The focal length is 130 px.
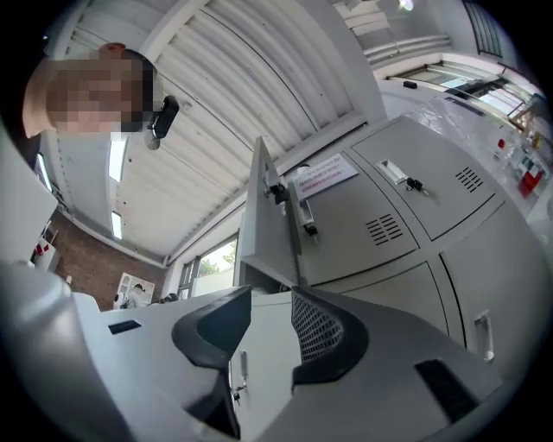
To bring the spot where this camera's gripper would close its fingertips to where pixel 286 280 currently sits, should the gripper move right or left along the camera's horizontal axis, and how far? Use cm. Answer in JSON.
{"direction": "right", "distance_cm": 2.9}

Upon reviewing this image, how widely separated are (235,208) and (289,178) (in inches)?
35.68

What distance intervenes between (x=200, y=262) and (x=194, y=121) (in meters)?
2.781

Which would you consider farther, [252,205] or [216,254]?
[216,254]

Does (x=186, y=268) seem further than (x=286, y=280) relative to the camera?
Yes

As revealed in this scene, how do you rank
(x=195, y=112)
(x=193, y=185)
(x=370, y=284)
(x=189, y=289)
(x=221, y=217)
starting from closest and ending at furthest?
(x=370, y=284) < (x=195, y=112) < (x=193, y=185) < (x=221, y=217) < (x=189, y=289)

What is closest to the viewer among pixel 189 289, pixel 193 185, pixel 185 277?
pixel 193 185

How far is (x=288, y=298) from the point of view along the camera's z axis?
322 millimetres

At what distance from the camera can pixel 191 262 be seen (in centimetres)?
304.8

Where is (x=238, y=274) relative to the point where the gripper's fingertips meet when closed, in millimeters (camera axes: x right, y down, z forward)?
(-137, 159, 394)

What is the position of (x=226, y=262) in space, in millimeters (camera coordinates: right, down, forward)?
(-789, 678, 2044)

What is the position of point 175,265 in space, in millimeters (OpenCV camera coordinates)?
(-2685, 1185, 2971)

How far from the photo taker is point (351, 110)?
3.471 ft

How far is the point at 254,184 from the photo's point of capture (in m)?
0.211

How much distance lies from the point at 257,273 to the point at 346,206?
462 millimetres

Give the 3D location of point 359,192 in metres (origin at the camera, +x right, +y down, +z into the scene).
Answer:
(0.239, -0.084, 0.323)

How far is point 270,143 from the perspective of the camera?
4.500ft

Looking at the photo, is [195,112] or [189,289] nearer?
[195,112]

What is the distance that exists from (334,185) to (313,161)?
106.4 cm

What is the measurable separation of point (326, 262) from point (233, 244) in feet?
6.655

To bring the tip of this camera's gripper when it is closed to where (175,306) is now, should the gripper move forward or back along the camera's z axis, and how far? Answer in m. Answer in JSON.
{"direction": "back", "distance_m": 0.047}

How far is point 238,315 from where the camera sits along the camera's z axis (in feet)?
0.287

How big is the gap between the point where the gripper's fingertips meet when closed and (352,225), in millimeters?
277

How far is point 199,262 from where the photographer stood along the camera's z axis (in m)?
2.752

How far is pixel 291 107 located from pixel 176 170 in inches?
63.39

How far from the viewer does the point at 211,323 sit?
0.061m

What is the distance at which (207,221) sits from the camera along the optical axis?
2123mm
